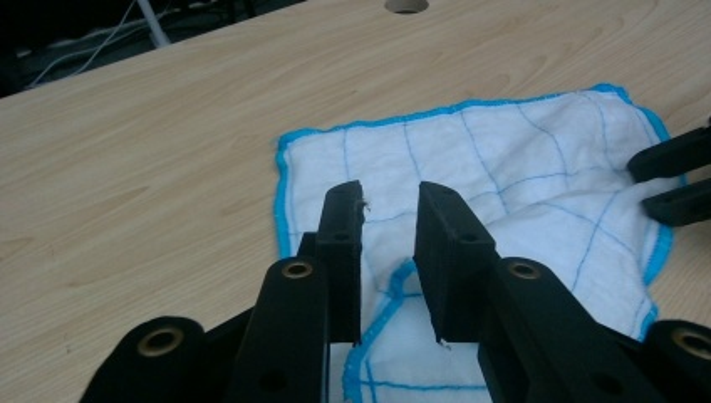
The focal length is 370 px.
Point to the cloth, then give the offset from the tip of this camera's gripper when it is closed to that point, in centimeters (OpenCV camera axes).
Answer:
(503, 158), offset (9.3, -3.7, 13.7)

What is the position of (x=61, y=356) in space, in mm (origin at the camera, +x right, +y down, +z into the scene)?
(-147, 77, 181)

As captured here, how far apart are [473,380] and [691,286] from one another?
0.127 meters

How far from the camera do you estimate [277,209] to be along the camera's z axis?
23.3 centimetres

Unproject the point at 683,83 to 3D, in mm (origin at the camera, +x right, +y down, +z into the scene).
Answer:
(265, -96, 292)

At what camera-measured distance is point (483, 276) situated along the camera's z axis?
7.6cm

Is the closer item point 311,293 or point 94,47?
point 311,293

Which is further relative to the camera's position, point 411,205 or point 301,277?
point 411,205

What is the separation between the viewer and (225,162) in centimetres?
26.4

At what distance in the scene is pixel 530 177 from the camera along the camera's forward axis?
0.237 metres

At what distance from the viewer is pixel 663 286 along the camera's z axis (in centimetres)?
18.7

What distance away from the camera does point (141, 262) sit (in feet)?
0.700

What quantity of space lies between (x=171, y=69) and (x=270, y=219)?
223 mm

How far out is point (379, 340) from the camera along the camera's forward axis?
17.7 centimetres

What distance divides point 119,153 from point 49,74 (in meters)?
1.837

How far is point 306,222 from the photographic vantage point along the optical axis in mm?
224

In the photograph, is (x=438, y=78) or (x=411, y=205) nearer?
(x=411, y=205)

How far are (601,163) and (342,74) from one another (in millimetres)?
214
